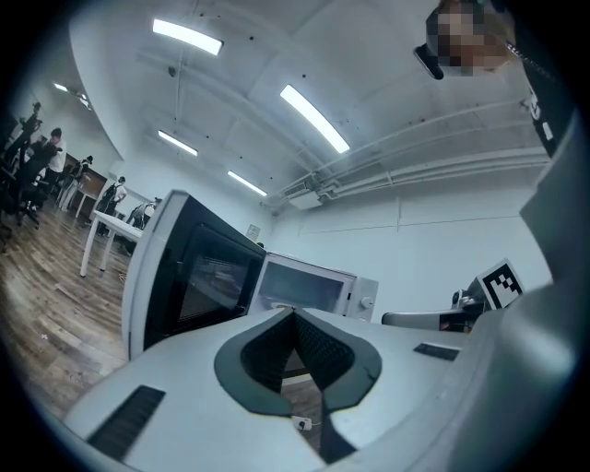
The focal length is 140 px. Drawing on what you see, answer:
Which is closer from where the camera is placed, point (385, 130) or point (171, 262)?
point (171, 262)

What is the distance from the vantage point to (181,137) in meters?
2.82

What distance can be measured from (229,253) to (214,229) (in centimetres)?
7.7

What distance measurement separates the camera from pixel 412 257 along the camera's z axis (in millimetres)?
1662

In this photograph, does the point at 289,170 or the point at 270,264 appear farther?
the point at 289,170

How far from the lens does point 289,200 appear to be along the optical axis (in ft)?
12.38

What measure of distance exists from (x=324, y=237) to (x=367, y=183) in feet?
4.70

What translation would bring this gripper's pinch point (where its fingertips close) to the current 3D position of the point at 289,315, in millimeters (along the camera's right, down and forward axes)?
(-12, 7, -16)

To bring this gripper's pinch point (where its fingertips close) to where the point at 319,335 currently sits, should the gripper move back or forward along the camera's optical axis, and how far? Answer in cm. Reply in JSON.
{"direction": "back", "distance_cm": 3.8}

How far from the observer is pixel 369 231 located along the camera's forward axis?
236.8cm

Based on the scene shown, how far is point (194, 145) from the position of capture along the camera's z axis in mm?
3088

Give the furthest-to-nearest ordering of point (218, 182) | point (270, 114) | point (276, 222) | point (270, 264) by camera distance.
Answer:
1. point (276, 222)
2. point (218, 182)
3. point (270, 114)
4. point (270, 264)

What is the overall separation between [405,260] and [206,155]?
5.37 meters

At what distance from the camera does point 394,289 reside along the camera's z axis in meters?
1.67

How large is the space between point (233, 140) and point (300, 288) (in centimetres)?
370.2

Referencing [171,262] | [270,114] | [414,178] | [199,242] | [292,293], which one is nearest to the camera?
[171,262]

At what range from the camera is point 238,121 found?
2.35 metres

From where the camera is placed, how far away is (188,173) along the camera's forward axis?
3.44 meters

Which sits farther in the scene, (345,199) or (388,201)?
(345,199)

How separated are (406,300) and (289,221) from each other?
3692mm

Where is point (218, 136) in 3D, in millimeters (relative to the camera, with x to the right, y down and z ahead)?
(-1921, -2454, 2815)

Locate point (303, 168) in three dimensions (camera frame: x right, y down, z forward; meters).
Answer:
(0.222, -1.622, 3.210)

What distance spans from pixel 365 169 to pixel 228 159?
141.68 inches

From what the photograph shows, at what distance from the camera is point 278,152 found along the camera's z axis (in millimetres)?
2976

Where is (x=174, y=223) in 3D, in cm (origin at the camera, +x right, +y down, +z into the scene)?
(-12.0, -1.1, 11.4)

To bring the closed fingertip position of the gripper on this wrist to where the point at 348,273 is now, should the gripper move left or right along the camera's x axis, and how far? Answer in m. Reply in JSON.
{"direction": "right", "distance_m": 0.178}

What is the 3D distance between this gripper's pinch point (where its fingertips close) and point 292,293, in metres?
0.63
